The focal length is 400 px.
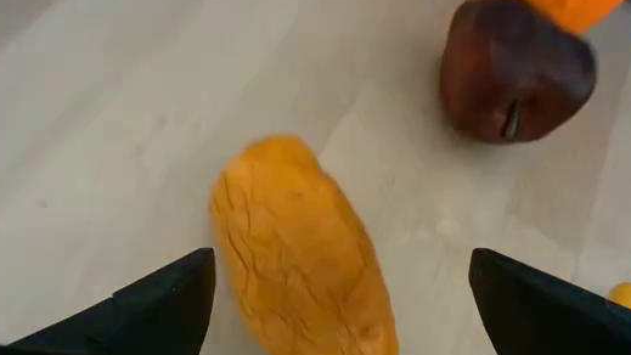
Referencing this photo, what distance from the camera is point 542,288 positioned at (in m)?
0.079

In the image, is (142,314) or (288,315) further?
(288,315)

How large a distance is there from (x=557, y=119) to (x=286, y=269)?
151mm

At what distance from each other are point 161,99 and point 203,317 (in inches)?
4.91

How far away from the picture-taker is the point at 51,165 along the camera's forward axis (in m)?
0.162

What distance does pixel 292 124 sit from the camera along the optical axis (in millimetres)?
200

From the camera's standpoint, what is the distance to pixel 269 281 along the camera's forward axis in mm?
139

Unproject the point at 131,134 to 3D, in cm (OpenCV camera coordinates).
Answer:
(-8.3, -2.0, 17.6)

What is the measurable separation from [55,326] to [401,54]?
8.61 inches

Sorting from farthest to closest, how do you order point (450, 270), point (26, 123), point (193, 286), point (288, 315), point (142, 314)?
point (450, 270)
point (26, 123)
point (288, 315)
point (193, 286)
point (142, 314)

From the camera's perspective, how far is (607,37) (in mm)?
294

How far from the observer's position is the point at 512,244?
217mm

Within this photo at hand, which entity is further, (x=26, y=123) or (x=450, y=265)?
(x=450, y=265)

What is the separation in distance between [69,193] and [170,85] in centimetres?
6.7

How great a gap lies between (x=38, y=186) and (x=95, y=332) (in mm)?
128

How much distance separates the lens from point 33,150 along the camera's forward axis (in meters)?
0.162

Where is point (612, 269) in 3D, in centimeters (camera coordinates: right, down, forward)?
(17.1, 5.3, 22.8)

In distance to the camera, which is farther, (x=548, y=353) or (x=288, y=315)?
(x=288, y=315)

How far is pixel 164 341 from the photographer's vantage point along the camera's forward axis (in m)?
0.075

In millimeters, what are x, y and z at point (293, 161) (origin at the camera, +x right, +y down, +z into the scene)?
(-9, -6, 159)

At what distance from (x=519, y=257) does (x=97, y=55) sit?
23.8 centimetres

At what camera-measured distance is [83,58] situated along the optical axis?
0.181 meters

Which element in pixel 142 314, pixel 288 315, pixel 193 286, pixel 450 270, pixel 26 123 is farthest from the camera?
pixel 450 270
